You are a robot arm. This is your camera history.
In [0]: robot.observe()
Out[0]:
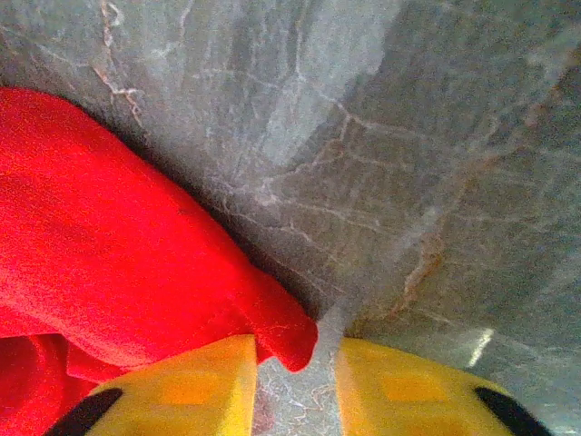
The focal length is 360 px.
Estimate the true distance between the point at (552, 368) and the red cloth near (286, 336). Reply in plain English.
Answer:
I get 0.051 meters.
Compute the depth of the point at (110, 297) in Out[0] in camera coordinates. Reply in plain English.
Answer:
0.086 meters.
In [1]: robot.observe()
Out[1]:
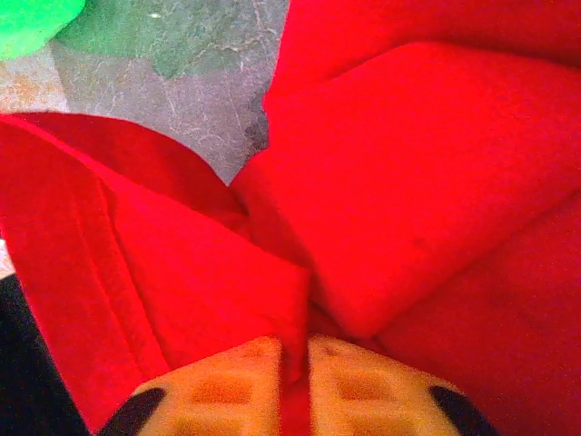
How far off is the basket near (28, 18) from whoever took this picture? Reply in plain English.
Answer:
Looks like 0.166 meters.
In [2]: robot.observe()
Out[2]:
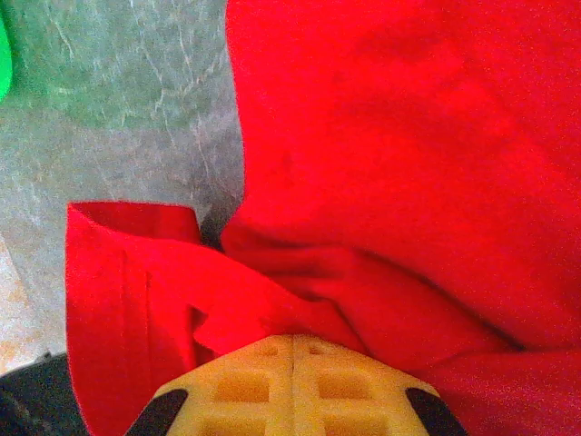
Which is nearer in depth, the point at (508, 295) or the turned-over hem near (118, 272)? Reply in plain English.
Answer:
That's the point at (508, 295).
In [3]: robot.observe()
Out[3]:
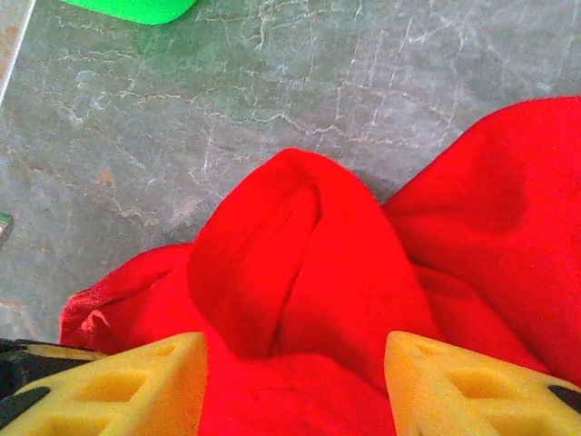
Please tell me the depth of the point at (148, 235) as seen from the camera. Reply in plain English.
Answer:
It's about 0.206 meters away.
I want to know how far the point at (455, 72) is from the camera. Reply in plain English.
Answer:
The camera is 0.124 meters from the point at (455, 72).
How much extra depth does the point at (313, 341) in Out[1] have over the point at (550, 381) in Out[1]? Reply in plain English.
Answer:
About 0.023 meters further away.
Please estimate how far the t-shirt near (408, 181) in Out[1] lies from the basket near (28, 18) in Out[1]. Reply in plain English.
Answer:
Roughly 0.198 meters.
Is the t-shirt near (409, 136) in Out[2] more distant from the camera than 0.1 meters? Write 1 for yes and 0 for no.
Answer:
0
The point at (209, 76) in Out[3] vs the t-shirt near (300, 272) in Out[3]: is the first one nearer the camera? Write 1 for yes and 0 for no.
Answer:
0
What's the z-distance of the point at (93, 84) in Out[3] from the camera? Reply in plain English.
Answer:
It's 0.237 meters away.
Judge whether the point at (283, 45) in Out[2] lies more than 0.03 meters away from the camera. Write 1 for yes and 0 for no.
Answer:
1
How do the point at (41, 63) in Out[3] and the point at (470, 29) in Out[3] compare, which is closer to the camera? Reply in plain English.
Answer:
The point at (470, 29) in Out[3], by the look of it.
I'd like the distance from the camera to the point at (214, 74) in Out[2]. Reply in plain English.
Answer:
Roughly 0.098 meters.
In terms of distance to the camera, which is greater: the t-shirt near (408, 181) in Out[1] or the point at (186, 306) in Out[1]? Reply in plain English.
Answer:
The point at (186, 306) in Out[1] lies farther out.
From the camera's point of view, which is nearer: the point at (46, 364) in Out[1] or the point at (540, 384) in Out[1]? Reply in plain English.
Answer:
That would be the point at (540, 384) in Out[1].
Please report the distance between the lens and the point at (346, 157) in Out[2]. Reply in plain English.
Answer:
Around 0.069 meters.
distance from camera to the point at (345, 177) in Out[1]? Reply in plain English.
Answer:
The point at (345, 177) in Out[1] sits about 0.071 meters away.
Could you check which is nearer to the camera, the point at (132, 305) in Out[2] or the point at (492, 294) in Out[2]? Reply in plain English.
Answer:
Looks like the point at (492, 294) in Out[2].
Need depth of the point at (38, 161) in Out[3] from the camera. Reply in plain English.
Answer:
Its depth is about 0.273 meters.
